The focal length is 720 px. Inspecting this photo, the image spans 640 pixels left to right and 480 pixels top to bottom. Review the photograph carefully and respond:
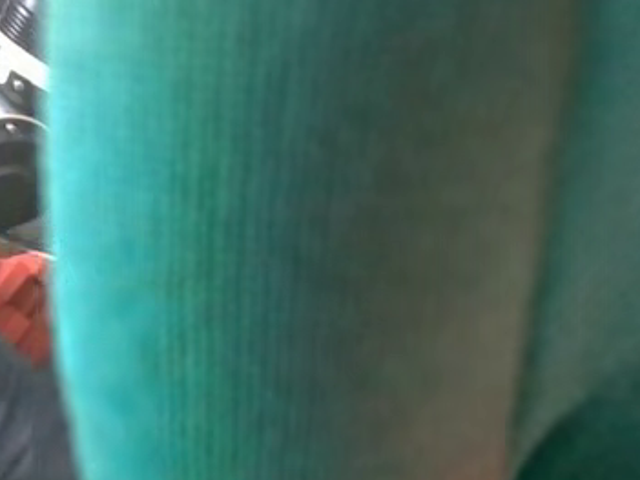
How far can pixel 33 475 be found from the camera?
2.154ft

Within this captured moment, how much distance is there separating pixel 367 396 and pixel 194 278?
0.016m

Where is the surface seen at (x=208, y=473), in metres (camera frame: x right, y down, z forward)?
(-0.009, 0.018, 0.054)

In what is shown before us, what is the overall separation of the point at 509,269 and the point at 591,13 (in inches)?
0.79

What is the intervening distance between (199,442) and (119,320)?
0.051 ft

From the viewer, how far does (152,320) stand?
6.0 cm

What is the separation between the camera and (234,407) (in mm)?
53

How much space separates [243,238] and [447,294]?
0.054 ft

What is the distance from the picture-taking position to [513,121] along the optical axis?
2.18 inches

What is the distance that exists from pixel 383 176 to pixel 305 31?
0.011 meters

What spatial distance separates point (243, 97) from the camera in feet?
0.162

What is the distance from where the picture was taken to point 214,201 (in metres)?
0.051

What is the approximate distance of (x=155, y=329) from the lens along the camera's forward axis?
0.060 meters

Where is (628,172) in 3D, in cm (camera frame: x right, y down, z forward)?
(2.6, -0.6, 6.3)

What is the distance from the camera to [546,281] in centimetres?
6.2

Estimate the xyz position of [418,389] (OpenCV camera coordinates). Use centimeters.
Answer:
(0.8, 1.2, 5.6)

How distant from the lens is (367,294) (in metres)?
0.054
